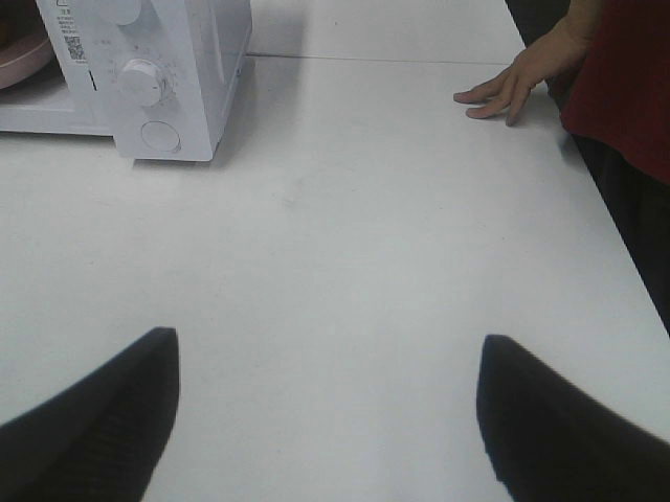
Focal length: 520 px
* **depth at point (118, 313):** 41.7 cm
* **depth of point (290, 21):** 76.3 cm
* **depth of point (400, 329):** 41.0 cm
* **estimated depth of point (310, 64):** 68.3 cm
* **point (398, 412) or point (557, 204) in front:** point (398, 412)
